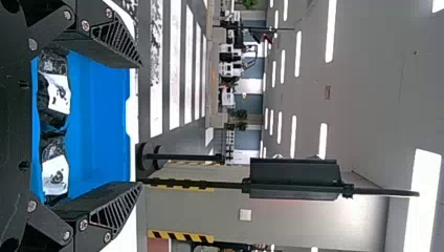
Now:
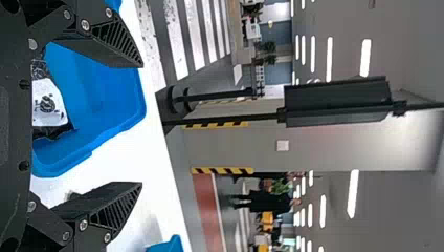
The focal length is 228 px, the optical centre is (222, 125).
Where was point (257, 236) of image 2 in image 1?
out of view
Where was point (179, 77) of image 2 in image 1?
[153, 134]
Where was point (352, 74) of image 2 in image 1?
[312, 151]
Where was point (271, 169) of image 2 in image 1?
[232, 239]
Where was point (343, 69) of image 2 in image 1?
[306, 145]
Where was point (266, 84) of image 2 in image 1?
[235, 148]
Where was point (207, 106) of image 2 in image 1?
[175, 166]
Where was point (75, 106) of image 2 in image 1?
[70, 175]
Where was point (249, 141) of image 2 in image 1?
[213, 207]
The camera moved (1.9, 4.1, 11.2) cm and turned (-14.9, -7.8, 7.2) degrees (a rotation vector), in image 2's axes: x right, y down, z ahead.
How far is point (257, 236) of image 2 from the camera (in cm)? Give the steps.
In image 1: out of view, so can't triangulate
Estimated depth ~ 846.2 cm
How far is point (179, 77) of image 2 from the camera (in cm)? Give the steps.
In image 1: (153, 134)
Lens distortion: small
With the camera's turn undone = (153, 134) rotated by (14.9, 7.8, -7.2) degrees = (183, 81)
Parallax in x = 183 - 179 = 4 px, too small to triangulate
Estimated depth ~ 274.0 cm
